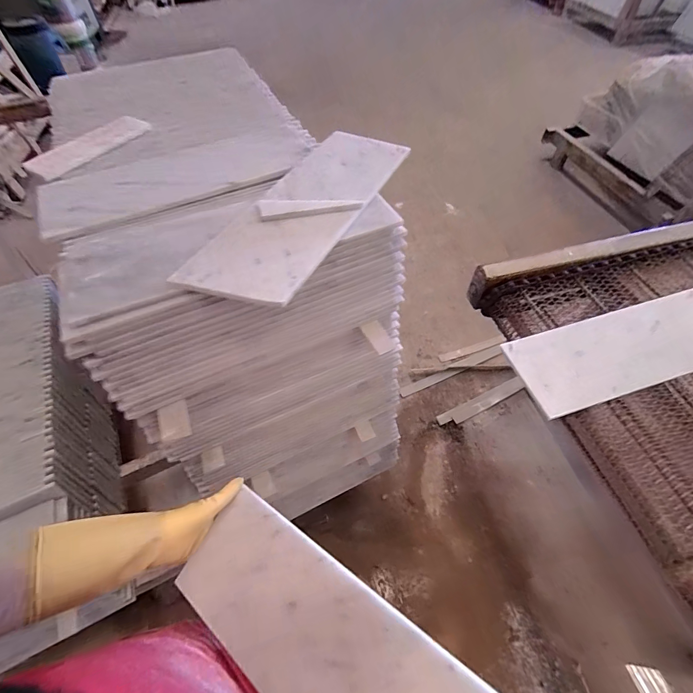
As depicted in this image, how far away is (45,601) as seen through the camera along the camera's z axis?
380 mm

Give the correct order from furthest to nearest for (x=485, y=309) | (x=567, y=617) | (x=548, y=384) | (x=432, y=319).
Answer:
(x=432, y=319), (x=567, y=617), (x=485, y=309), (x=548, y=384)

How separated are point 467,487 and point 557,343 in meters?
0.813

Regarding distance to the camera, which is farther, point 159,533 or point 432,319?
point 432,319

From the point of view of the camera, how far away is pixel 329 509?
4.170ft

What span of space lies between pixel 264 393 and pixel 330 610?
13.52 inches

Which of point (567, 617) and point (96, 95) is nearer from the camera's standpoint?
point (96, 95)

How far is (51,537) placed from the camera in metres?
0.393

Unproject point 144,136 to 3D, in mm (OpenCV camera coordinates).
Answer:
(-417, -433, 725)

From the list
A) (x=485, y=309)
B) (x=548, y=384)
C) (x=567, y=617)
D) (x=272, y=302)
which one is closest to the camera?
(x=272, y=302)

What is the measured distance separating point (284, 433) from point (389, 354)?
277 mm

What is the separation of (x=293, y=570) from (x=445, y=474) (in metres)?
0.967

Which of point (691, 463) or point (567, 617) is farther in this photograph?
point (567, 617)

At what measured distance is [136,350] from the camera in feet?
1.552

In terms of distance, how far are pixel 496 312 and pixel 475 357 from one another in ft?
2.913

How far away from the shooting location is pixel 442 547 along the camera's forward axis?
1169 millimetres

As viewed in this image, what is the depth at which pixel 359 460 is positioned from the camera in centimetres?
99.8

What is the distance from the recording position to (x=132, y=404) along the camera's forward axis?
51.0 centimetres

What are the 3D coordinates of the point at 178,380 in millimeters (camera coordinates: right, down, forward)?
(-249, 50, 524)

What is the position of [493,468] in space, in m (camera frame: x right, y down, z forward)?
(0.564, 0.466, 1.350)

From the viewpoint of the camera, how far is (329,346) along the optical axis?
24.89 inches

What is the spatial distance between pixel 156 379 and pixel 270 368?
0.174 metres

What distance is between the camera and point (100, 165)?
0.671 metres
